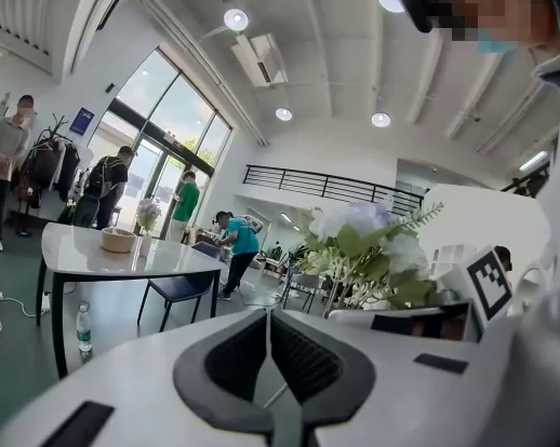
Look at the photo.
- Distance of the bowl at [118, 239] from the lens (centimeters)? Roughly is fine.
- About 59 cm.
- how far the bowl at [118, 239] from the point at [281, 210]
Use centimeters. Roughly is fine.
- About 514 cm.
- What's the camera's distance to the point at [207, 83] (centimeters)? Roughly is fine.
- About 344 cm.
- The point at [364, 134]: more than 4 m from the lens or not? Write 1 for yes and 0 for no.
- 1
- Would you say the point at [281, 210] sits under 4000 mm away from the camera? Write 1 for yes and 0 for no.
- 0
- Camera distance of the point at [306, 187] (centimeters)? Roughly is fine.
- About 539 cm.
